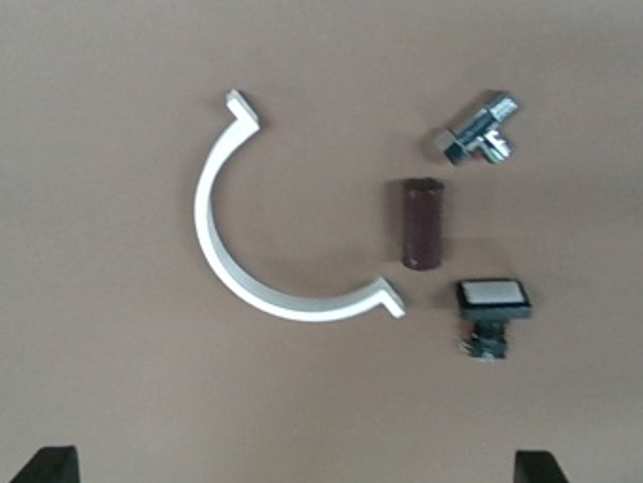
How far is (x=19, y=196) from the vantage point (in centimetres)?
53.3

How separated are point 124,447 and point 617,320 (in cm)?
41.0

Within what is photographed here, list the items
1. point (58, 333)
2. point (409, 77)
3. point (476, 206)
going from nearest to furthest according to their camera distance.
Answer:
1. point (409, 77)
2. point (476, 206)
3. point (58, 333)

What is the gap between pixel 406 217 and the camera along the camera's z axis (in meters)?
0.520

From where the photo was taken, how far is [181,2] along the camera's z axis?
18.94 inches

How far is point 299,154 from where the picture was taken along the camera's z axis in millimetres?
521

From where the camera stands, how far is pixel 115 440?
0.612 meters

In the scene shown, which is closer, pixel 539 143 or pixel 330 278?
pixel 539 143

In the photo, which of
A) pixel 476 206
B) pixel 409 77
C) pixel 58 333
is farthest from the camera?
pixel 58 333

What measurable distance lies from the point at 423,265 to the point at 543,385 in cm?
16.1

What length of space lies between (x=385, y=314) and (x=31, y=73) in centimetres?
30.7

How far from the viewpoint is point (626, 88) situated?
0.503 metres

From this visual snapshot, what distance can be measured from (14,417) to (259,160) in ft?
0.971

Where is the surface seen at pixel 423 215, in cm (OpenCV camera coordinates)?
(7.1, -1.8, 51.2)

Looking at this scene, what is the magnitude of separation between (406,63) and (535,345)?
0.807ft

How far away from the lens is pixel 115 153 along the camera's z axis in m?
0.520

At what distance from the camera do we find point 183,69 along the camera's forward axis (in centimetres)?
49.8

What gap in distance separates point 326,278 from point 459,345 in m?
0.120

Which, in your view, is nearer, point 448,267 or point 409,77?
point 409,77

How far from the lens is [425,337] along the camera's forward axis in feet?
1.894

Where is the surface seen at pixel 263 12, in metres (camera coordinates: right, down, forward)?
(-0.038, -0.152, 0.483)

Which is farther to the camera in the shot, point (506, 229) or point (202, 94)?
point (506, 229)

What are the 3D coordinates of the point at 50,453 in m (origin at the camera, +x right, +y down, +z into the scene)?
(-0.055, 0.043, 0.153)
